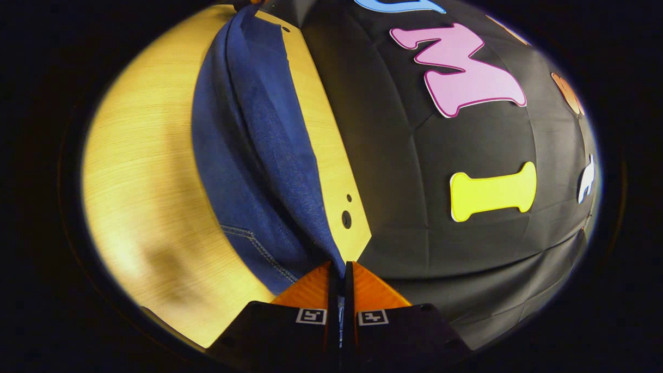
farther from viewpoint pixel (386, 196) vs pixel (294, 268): pixel (386, 196)
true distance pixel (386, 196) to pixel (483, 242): 38.6 centimetres
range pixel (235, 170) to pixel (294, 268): 12.2 centimetres
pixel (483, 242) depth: 37.2 centimetres
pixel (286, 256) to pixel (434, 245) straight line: 52.9 centimetres
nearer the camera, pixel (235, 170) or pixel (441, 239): pixel (235, 170)
